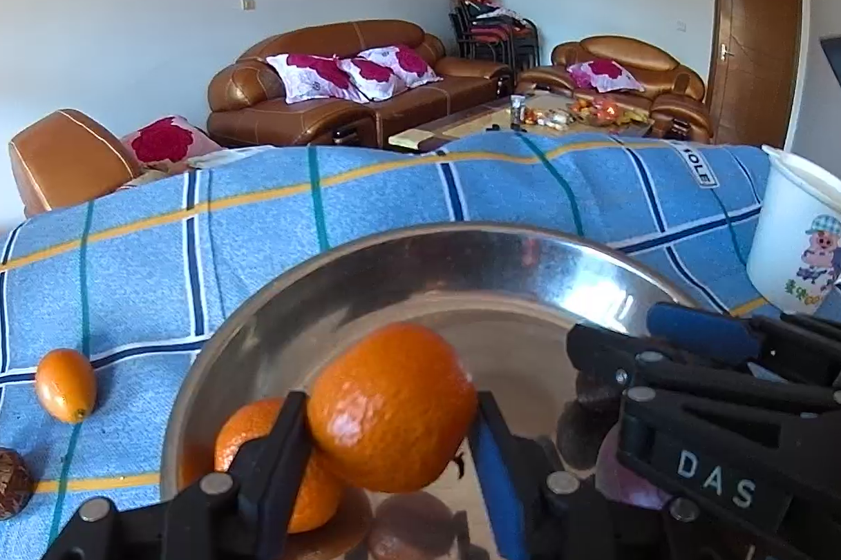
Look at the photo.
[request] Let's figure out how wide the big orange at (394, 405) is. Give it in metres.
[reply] 0.040
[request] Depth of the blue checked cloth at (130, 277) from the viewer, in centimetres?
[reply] 21.7
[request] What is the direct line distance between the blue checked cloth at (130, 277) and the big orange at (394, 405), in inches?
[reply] 7.9
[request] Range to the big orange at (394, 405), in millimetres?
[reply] 92
